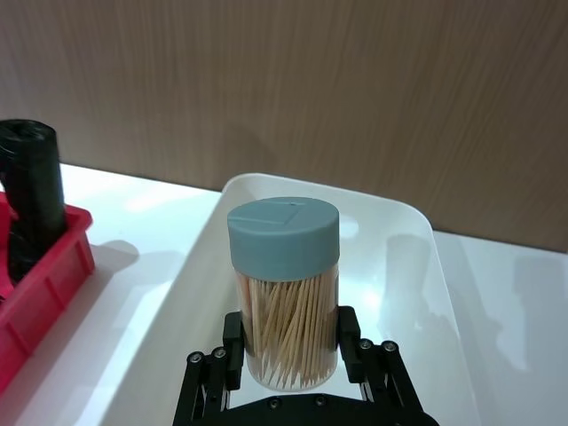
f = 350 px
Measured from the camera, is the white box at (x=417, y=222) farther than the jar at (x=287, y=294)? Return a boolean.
True

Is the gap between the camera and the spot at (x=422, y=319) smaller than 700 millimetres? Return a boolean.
True

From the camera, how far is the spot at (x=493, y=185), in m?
Approx. 0.439 metres.

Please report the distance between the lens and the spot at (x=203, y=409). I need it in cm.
Approx. 11.7 centimetres.

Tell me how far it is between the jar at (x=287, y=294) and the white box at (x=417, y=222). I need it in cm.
Approx. 23.3 centimetres.

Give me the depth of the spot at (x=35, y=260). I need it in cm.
Approx. 31.5 centimetres.

